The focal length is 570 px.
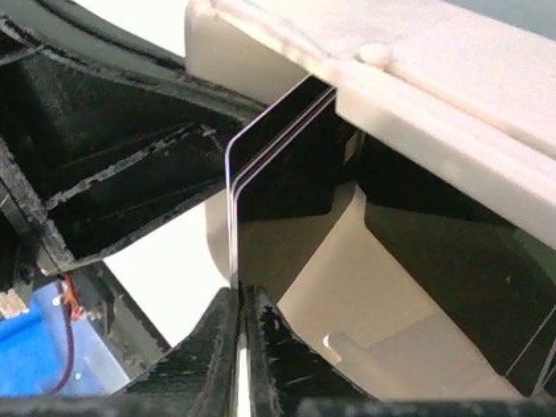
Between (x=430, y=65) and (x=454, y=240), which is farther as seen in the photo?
(x=454, y=240)

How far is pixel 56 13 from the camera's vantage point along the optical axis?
0.472ft

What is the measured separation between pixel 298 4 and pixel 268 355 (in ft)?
0.295

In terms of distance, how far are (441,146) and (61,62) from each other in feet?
0.316

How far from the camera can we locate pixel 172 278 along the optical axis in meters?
0.384

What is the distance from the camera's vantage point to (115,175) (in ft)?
0.535

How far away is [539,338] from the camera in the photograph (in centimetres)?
15.7

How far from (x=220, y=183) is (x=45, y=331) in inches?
23.80

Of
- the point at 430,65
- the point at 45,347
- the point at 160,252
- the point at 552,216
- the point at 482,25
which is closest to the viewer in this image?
the point at 552,216

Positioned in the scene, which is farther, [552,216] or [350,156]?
[350,156]

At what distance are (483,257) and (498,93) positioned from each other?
75 millimetres

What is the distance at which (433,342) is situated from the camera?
0.559ft

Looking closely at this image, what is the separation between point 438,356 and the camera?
16.7 cm

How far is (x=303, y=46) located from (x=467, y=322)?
0.327 ft

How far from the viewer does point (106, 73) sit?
0.462ft

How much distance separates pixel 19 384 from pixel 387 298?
646 mm

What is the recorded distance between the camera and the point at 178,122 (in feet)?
0.528

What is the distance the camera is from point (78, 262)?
0.165 m

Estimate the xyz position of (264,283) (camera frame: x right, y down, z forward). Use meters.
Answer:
(-0.004, 0.021, 0.155)

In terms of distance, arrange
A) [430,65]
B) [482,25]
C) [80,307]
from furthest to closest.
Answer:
[80,307], [482,25], [430,65]

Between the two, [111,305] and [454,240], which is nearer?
[454,240]

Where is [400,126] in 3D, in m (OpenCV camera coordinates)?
(0.020, -0.013, 0.096)

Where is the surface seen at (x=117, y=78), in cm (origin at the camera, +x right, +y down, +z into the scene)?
(-4.1, -3.3, 14.3)
